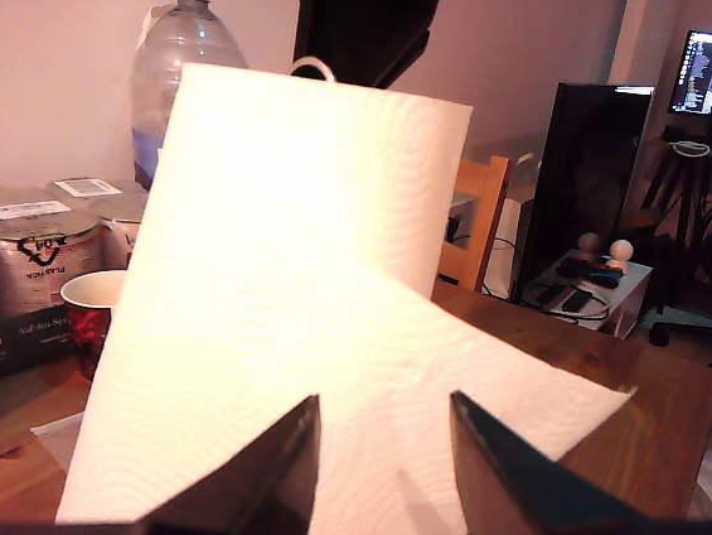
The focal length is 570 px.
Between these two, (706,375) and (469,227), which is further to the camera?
(469,227)

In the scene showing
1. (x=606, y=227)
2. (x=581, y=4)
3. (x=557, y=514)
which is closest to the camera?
(x=557, y=514)

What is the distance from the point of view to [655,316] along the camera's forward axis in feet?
7.344

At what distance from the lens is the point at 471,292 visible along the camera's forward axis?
78.3 centimetres

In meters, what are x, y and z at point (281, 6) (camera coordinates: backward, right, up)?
(-0.905, -0.115, 0.403)

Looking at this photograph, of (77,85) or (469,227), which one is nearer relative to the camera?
(77,85)

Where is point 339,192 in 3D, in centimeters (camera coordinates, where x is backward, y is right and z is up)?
(-17.1, -0.5, 2.2)

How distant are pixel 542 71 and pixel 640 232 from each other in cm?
84.9

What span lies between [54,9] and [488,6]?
102.9cm

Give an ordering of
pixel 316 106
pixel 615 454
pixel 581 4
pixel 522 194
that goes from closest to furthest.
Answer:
pixel 316 106 → pixel 615 454 → pixel 522 194 → pixel 581 4

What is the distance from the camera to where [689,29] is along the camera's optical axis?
2.450 m

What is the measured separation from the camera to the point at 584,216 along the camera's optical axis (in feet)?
6.021

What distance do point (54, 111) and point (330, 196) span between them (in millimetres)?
641

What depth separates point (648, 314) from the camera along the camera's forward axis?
88.27 inches

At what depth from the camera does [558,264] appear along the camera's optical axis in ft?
6.235

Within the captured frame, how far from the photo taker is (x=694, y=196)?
2.204m

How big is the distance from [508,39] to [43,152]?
1210mm

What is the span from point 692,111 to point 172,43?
8.254 ft

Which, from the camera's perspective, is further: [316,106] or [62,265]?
[62,265]

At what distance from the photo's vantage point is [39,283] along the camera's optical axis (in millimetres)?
515

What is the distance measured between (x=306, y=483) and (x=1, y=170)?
0.690 metres

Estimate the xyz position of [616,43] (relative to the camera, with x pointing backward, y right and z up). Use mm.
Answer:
(-2172, 983, 841)

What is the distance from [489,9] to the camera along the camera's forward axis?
1389mm
